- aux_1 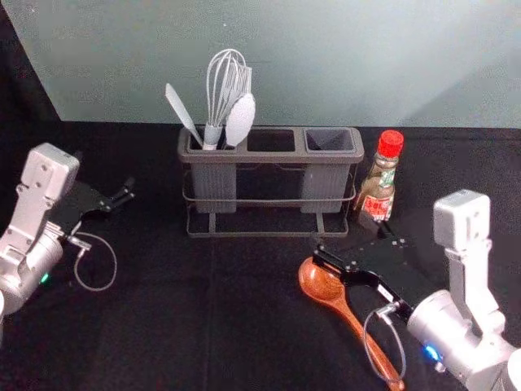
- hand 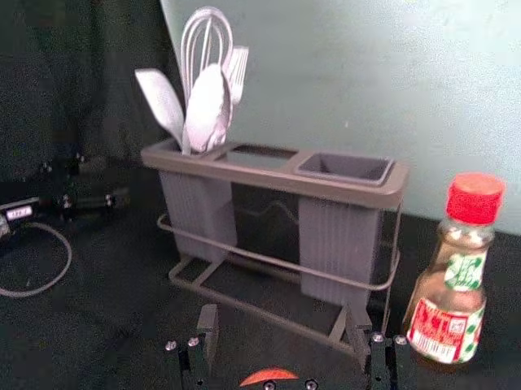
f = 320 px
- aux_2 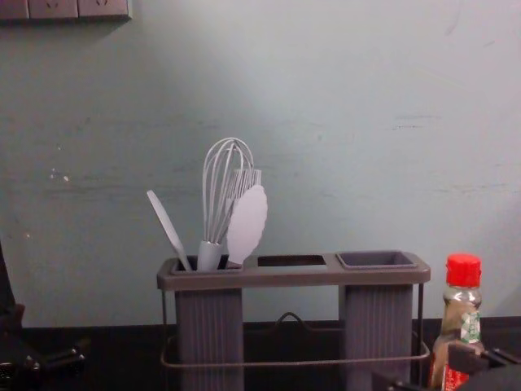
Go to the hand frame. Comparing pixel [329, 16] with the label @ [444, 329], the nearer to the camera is the label @ [444, 329].
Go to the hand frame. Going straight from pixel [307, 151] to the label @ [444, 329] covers 18 cm.
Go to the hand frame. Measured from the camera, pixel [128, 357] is 31 cm away.
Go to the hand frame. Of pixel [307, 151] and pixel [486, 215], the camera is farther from pixel [307, 151].
